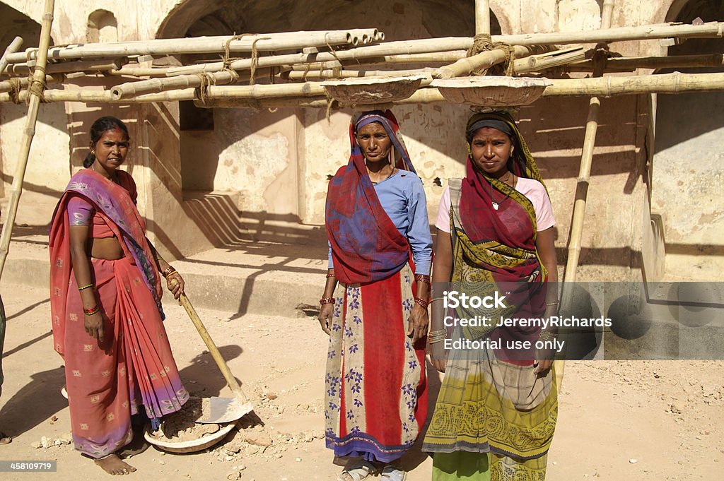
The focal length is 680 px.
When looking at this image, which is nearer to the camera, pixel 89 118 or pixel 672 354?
pixel 672 354

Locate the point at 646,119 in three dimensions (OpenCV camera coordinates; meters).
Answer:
(2.31, -0.99, 5.49)

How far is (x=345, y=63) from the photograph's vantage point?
5094 millimetres

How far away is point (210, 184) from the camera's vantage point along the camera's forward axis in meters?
8.97

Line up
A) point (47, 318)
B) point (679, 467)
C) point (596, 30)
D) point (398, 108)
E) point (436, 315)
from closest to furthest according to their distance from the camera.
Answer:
point (436, 315) → point (679, 467) → point (596, 30) → point (47, 318) → point (398, 108)

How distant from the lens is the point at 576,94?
423 cm

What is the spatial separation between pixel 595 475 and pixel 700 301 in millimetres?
2784

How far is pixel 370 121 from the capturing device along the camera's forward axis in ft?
10.9

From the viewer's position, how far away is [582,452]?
151 inches

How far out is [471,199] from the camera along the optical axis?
9.32 feet

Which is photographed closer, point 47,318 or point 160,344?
point 160,344

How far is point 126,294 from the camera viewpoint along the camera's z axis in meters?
3.76

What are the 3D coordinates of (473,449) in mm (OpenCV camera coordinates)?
(483, 907, 2928)

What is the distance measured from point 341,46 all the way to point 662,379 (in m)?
3.32

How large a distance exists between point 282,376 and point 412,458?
1587mm

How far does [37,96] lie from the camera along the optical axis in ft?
16.3

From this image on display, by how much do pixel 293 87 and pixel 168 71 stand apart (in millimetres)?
1473

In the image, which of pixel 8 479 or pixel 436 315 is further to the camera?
pixel 8 479

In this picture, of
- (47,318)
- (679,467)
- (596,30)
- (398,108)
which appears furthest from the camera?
(398,108)

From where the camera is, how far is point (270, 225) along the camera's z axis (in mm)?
8531

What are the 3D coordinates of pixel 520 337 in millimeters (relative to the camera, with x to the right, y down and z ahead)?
(661, 408, 2826)

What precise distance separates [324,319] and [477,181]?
1200mm

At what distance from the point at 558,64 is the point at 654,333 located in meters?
2.26
